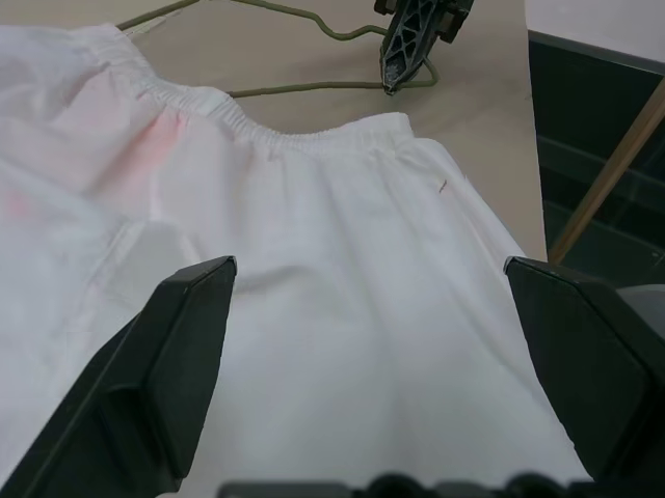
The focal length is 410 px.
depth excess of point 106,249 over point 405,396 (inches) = 1.1
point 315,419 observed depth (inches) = 6.0
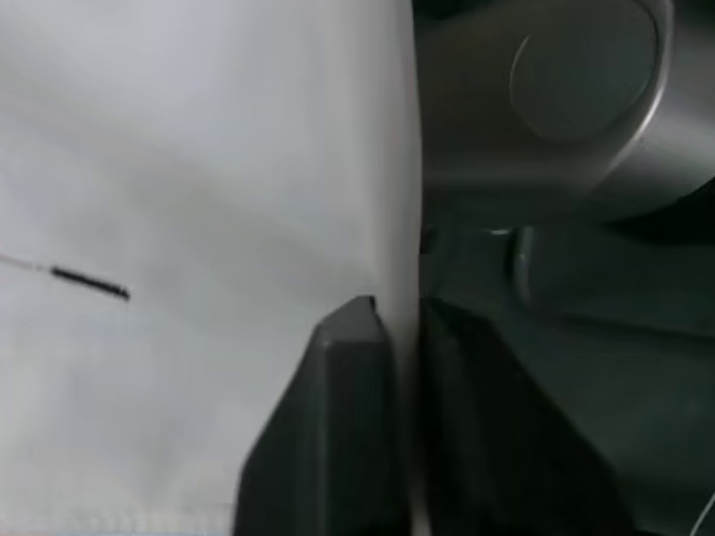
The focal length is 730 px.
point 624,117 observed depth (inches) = 10.2
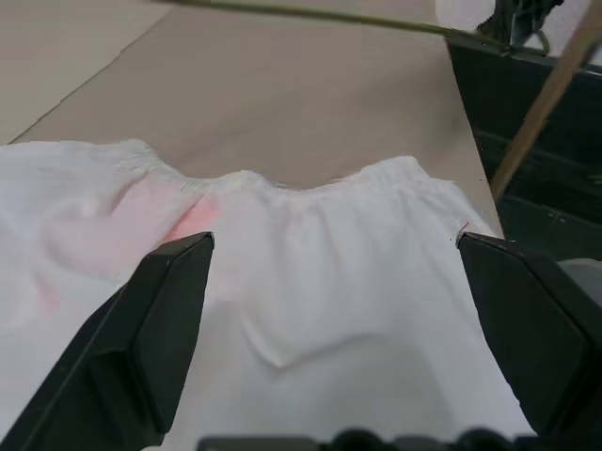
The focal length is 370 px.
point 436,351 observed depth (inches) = 7.1
